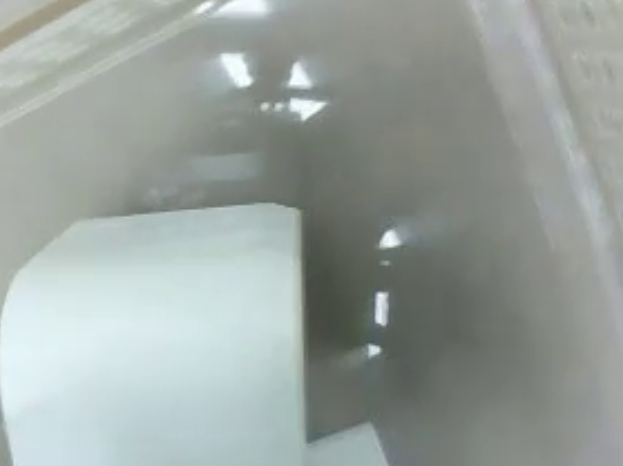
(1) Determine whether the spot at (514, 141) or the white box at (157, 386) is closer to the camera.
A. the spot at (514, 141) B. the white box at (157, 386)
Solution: B.
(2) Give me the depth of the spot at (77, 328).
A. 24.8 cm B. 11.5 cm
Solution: B.
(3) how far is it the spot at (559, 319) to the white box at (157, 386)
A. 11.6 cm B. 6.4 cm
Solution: A.
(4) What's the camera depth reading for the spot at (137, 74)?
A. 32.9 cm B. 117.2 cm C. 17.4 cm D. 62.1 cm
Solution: C.
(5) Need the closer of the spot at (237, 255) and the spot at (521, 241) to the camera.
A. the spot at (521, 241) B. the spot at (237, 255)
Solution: B.
